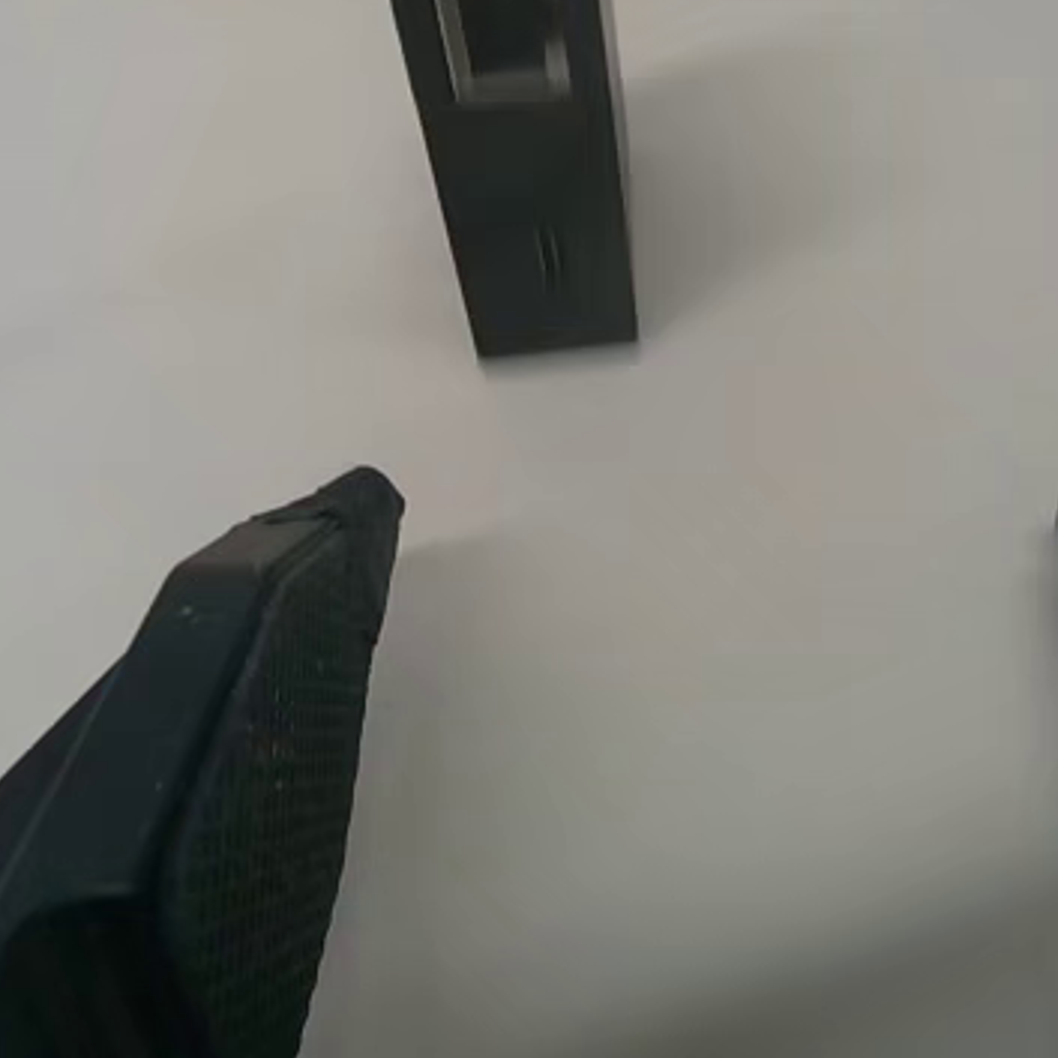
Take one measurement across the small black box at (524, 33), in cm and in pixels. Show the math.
True size: about 1.9 cm
Edge pixels: (402, 45), (608, 25)
Size in pixels = sqrt((608 - 402)^2 + (45 - 25)^2) = 207 px
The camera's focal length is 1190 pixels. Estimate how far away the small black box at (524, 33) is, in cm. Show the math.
Distance = focal length * true size / size in pixels = 1190 * 1.9 / 207 = 10.9 cm
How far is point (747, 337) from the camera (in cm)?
13.7
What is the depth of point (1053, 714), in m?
0.096
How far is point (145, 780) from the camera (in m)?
0.061
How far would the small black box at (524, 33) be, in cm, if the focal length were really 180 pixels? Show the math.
Distance = focal length * true size / size in pixels = 180 * 1.9 / 207 = 1.7 cm
